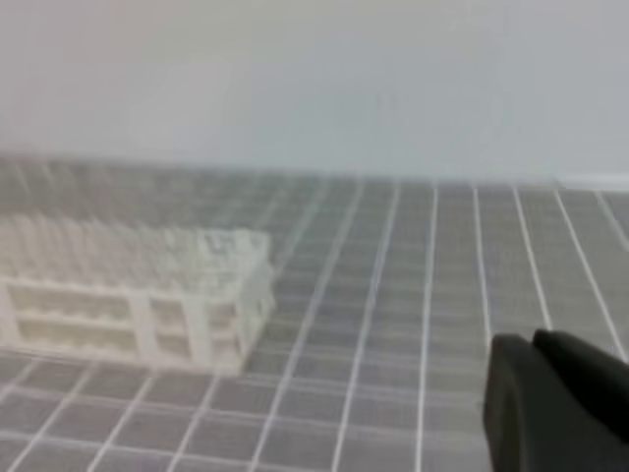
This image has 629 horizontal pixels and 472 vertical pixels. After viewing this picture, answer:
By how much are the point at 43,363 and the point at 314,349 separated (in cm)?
20.4

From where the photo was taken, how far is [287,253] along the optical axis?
592 mm

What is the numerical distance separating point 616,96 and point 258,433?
1.919 ft

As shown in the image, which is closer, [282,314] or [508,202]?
[282,314]

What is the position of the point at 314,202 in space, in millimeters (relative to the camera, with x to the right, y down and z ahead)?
(12, -60, 703)

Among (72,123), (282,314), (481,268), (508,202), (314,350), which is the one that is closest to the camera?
(314,350)

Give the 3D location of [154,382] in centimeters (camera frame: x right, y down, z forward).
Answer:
(-10.7, 9.2, 43.0)

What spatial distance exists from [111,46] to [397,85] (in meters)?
0.376

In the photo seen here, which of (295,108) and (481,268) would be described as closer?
(481,268)

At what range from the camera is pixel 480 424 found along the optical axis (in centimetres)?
37.3

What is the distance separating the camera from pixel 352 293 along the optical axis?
1.700 feet

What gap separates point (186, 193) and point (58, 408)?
1.258 ft

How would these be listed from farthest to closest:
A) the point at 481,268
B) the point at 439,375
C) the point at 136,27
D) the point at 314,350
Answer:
the point at 136,27 → the point at 481,268 → the point at 314,350 → the point at 439,375

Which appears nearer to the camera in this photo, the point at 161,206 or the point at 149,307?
the point at 149,307

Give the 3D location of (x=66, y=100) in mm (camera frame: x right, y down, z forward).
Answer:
(-332, -213, 844)

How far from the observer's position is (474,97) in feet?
2.397

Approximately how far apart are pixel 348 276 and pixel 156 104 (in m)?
0.428

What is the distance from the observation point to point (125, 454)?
1.213ft

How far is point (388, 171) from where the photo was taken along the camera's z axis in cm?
79.3

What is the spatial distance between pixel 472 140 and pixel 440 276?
291mm

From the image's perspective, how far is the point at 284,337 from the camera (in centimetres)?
46.7

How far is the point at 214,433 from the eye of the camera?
1.249 ft

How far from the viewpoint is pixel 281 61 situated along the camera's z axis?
754 mm
